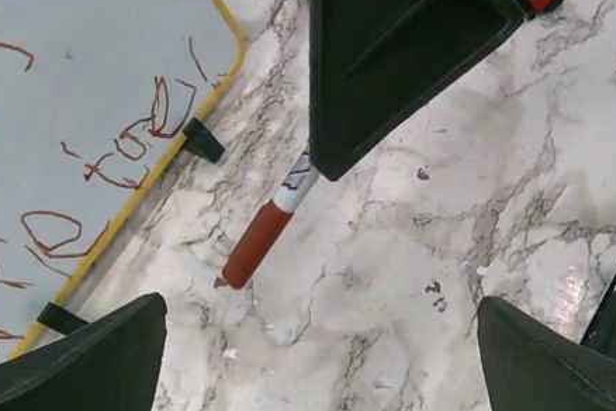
find the forward offset of the whiteboard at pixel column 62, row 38 from the fingertips along the tool axis
A. 8.8 cm
B. 18.3 cm
B. 18.3 cm
How far must the arm move sideways so the gripper is aligned with the whiteboard?
A. right by 14.2 cm
B. left by 14.2 cm
B. left by 14.2 cm
